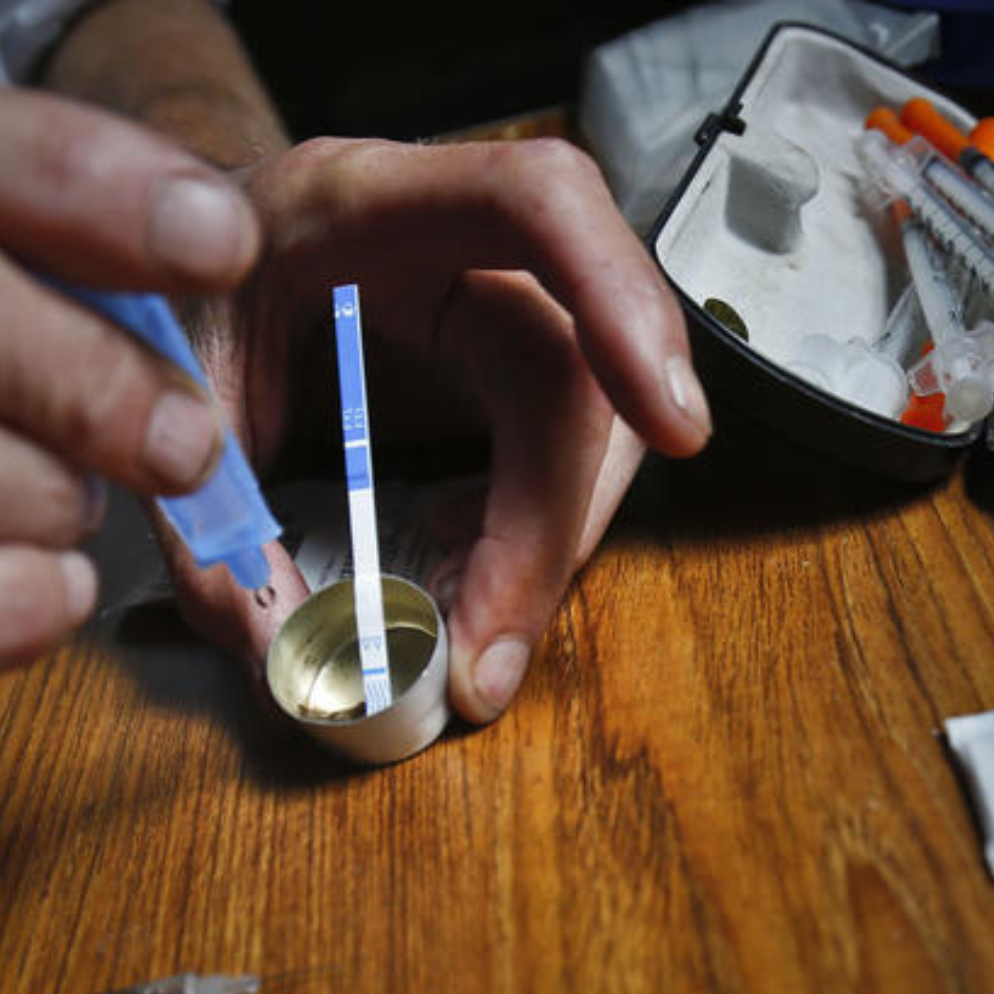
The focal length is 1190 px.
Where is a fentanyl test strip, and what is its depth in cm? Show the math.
Position in the image: (360, 504)
Edge pixels: (346, 285), (375, 713)
Span in pixels = √((375 − 346)² + (713 − 285)²) = 429 px
True span ≈ 9.9 cm
Distance from the camera = focal length × true span / span in pixels = 1190 × 9.9 / 429 = 27.5 cm
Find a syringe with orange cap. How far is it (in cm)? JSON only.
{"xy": [990, 275], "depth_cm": 32.4}
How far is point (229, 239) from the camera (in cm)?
18.8
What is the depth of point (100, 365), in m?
0.192
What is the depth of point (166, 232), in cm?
18.3
